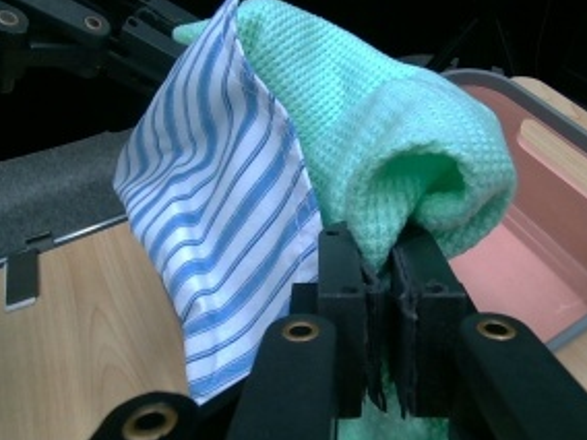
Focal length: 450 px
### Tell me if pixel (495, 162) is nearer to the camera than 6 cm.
Nope.

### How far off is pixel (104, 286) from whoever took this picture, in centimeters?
33.4

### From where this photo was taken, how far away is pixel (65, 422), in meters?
0.274

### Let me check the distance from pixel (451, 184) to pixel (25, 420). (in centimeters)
29.4

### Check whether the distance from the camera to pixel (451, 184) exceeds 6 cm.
Yep.

